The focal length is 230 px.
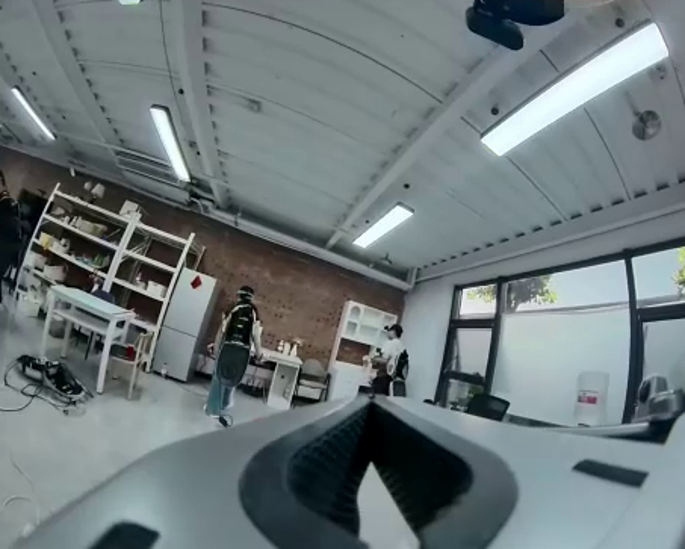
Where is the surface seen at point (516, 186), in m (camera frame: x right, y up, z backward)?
(1.578, 0.841, -1.690)

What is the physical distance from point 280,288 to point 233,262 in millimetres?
876

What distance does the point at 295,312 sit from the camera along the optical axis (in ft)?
12.36

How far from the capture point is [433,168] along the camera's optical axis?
1.90m

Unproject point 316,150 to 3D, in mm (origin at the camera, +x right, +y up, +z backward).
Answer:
(-271, 1235, -2137)

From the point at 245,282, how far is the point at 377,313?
2.30m

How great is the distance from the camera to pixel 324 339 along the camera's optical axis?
12.591 feet

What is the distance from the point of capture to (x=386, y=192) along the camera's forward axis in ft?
8.03

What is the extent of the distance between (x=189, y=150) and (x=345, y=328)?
3449 mm

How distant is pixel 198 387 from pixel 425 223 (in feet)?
12.07

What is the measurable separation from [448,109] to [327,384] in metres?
3.65

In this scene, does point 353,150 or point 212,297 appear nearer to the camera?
point 353,150

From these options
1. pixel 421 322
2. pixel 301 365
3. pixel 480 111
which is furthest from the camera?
pixel 421 322

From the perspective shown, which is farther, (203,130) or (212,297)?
(212,297)

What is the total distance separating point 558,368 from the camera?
172.7 centimetres

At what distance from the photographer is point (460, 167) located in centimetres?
176.7

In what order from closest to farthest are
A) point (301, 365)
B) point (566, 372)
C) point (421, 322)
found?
point (566, 372), point (301, 365), point (421, 322)

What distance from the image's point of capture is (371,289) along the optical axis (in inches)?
169.81

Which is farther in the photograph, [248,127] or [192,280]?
[192,280]

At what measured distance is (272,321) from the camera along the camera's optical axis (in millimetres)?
3621

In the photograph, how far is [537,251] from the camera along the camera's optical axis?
7.644ft

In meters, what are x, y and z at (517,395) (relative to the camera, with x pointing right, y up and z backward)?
(2.063, -1.437, -2.028)

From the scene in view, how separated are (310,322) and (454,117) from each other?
343.4cm
